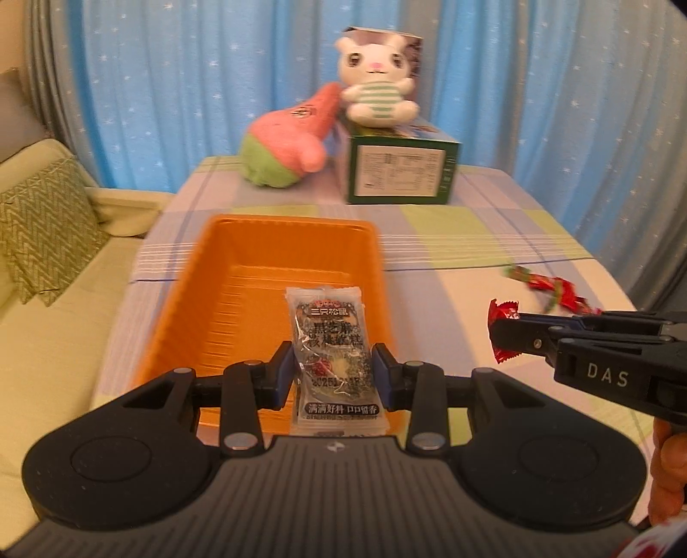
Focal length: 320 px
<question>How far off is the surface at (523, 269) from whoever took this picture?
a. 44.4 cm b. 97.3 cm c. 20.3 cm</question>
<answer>a.</answer>
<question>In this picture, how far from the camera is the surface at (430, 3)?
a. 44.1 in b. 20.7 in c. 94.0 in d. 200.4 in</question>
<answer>b.</answer>
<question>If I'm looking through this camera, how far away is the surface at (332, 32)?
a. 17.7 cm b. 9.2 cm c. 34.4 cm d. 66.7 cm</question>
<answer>d.</answer>
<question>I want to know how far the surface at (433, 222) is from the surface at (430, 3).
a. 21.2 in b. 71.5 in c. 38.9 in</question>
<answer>a.</answer>
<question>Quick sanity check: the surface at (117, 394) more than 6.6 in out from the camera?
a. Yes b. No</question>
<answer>a.</answer>
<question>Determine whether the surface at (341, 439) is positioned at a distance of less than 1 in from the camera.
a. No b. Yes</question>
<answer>a.</answer>
